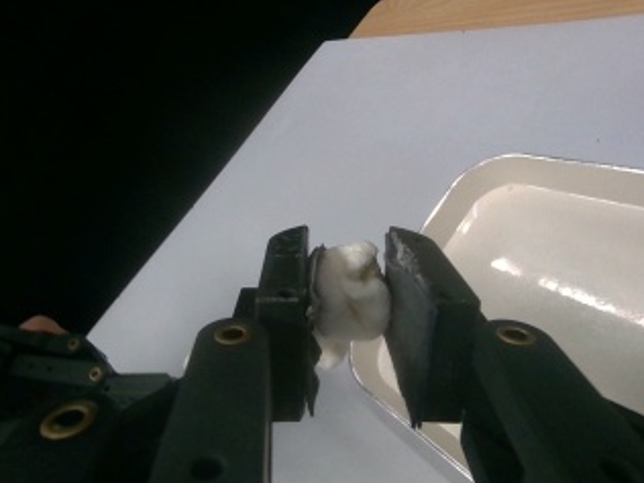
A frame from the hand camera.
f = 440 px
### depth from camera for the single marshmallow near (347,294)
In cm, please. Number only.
9.5

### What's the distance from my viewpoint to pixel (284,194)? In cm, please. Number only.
39.3

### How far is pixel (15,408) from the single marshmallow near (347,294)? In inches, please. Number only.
6.4

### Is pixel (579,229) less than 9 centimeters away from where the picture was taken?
No.

